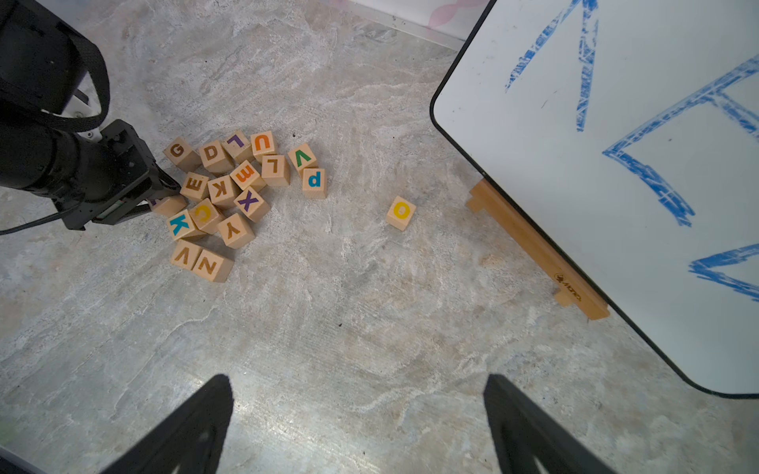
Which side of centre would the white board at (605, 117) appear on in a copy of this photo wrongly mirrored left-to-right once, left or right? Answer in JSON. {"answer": "left"}
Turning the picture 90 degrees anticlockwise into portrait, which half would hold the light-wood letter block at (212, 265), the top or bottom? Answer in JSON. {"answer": "bottom"}
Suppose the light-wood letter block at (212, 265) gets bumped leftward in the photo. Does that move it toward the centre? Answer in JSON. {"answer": "no"}
